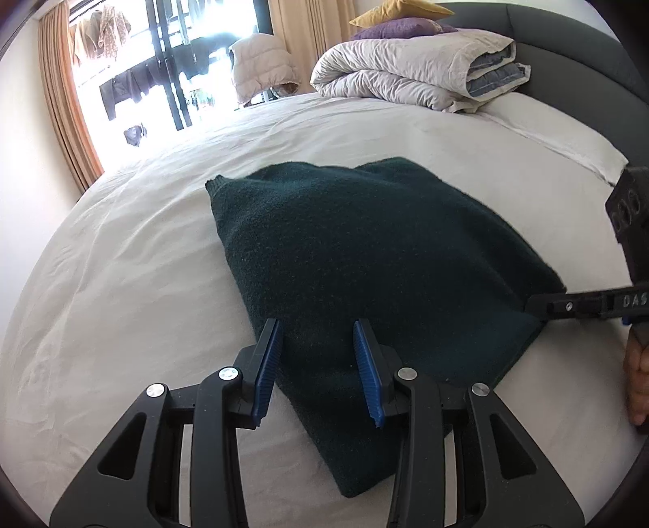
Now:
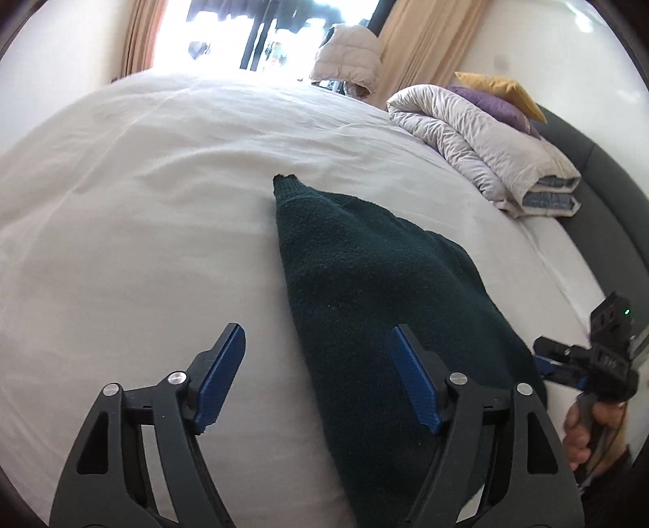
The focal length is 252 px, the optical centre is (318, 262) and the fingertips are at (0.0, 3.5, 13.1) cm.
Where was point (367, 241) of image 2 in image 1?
[275, 191]
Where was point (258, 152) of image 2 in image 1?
[199, 189]
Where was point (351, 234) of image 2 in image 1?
[259, 192]
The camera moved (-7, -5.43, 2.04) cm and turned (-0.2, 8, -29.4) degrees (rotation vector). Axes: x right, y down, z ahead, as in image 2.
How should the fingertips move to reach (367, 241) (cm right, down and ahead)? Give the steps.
Match in image 1: (275, 191)
Lens distortion: small
Corrected for the turn = (275, 191) rotated by (0.2, -8, 29.4) degrees = (282, 167)
Shift in x = 282 - 367 = -85 px
Pixels from centre = 282 - 318 = -36 px
Depth = (focal length · move right - pixels from centre · move ahead) / shift = (252 · (-7) - (-36) · 2.04) / (-85) = (-1764 - (-73.44)) / (-85) = -1690.56 / (-85) = 19.9 cm
Right of the camera = (x - centre x) · depth / focal length = (367 - 318) · 19.9 / 252 = 3.9 cm
Down from the camera = (y - centre y) · depth / focal length = (241 - 262) · 19.9 / 252 = -1.7 cm
From the fingertips = (right, down, depth) - fingertips = (3.9, -1.7, 19.9) - (0.0, 3.5, 13.1) = (3.9, -5.2, 6.8) cm
Between the fingers? no
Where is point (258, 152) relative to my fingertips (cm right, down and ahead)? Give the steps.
Match in image 1: (199, 189)
Lens distortion: too large to triangulate
Estimated depth ≈ 26.8 cm
Right of the camera ≈ -6.9 cm
Down from the camera ≈ -12.8 cm
From the fingertips = (right, down, depth) - fingertips = (-6.9, -12.8, 26.8) - (0.0, 3.5, 13.1) = (-6.9, -16.3, 13.7) cm
Between the fingers? no
